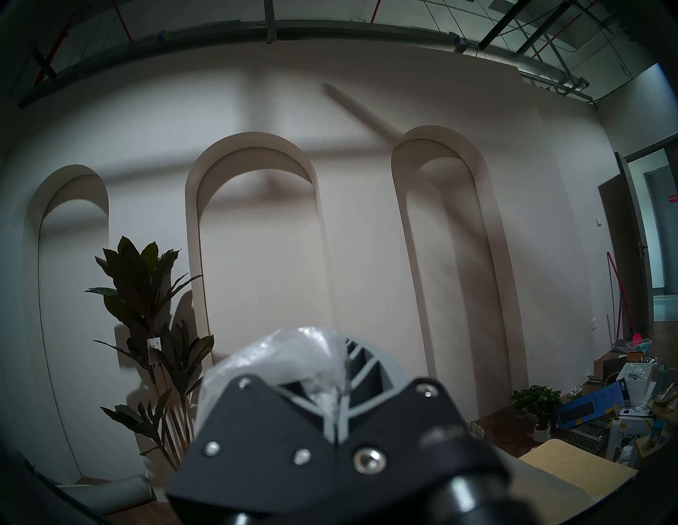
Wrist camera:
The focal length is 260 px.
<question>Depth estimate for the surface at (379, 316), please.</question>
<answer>It's roughly 1521 millimetres from the lens.</answer>
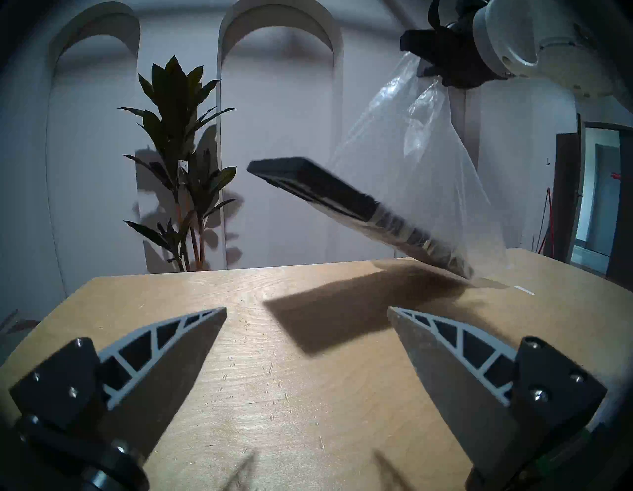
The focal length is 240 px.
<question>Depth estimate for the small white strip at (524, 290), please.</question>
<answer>It's roughly 416 millimetres from the lens.</answer>
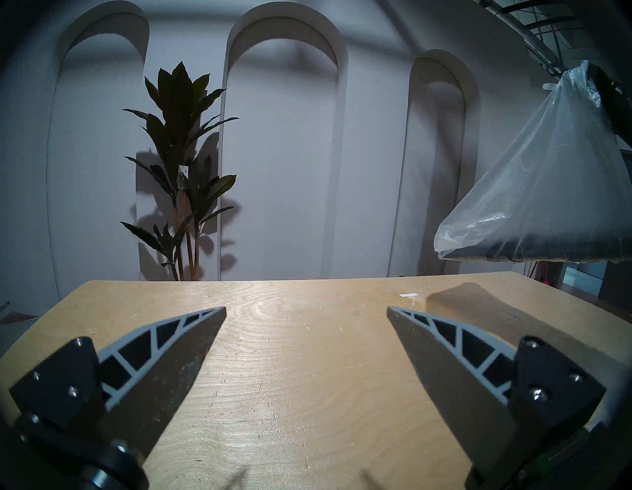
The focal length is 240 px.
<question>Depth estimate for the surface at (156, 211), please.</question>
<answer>It's roughly 1389 millimetres from the lens.</answer>
